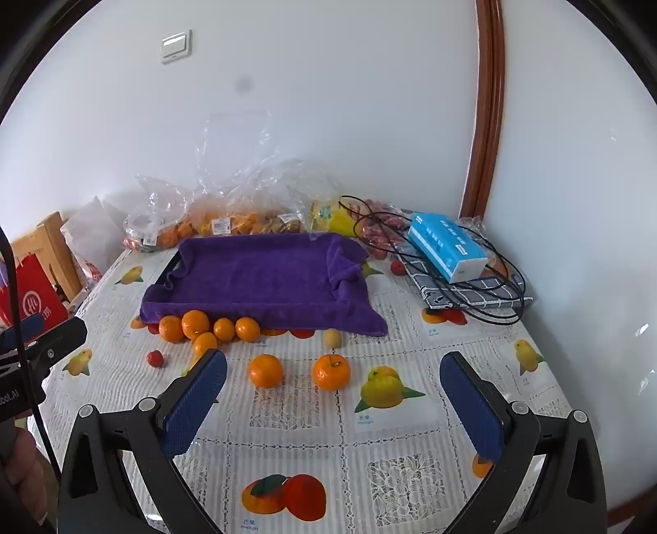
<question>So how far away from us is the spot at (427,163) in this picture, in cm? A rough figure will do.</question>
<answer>The depth is 60 cm.</answer>
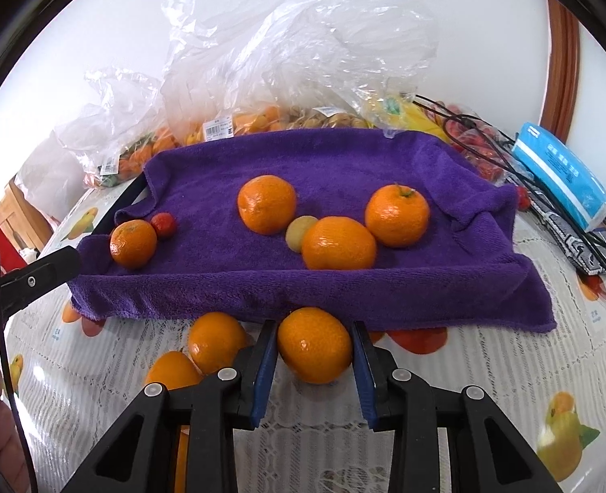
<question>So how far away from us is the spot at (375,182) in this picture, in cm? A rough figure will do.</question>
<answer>The depth is 23 cm.</answer>
